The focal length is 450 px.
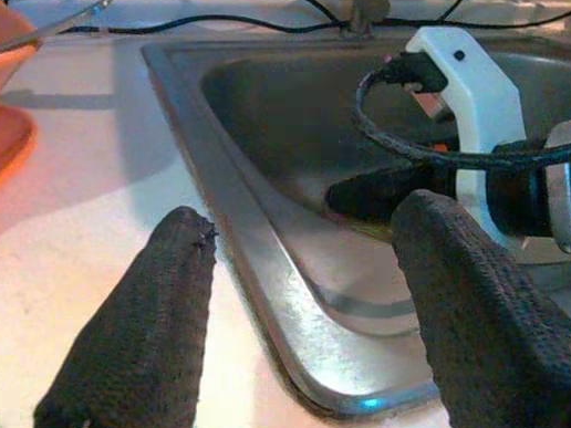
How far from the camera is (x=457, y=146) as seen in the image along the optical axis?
0.239m

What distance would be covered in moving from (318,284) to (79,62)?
33.4 centimetres

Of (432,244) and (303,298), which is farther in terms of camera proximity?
(303,298)

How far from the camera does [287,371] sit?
0.135 m

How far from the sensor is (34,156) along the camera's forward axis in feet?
0.789

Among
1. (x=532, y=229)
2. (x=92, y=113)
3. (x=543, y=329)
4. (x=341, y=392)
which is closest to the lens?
(x=543, y=329)

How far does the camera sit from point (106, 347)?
6.2cm

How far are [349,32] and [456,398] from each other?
52.4 centimetres

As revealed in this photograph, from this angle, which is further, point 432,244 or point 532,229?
point 532,229

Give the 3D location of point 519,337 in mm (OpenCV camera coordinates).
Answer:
(32, 17, 63)

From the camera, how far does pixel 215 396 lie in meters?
0.132

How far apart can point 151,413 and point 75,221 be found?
15.6cm

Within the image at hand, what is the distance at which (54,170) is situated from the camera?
22.9cm

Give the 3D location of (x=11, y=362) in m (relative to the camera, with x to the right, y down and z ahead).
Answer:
(-0.084, 0.046, 0.134)

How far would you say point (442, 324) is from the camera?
0.080 m

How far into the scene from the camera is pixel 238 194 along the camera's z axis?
0.702ft

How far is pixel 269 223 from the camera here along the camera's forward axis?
196 mm

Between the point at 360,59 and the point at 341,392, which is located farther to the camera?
the point at 360,59

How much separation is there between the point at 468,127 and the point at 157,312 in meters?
0.191

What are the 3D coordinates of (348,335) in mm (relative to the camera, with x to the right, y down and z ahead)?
(20, 39, 145)

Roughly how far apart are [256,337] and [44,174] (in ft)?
0.499

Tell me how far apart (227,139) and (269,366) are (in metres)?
0.165

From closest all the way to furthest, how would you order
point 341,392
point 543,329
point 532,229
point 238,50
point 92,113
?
point 543,329, point 341,392, point 532,229, point 92,113, point 238,50
